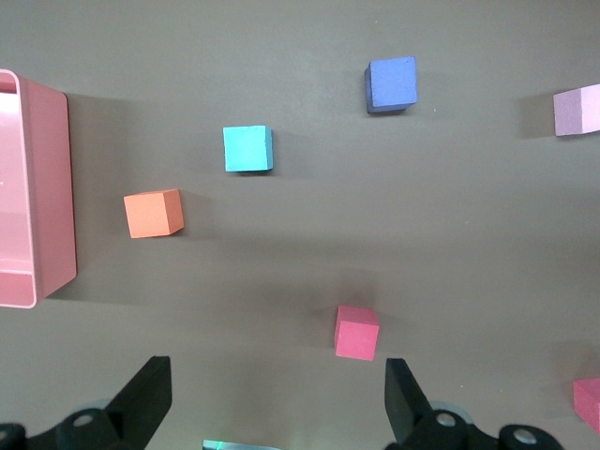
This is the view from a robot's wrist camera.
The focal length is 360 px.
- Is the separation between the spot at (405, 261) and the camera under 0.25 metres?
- no
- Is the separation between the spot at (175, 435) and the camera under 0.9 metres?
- yes
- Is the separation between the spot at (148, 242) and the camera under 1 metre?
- yes
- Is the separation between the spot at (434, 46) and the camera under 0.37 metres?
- no
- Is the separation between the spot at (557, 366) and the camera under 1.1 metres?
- yes
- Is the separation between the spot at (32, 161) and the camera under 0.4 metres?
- no
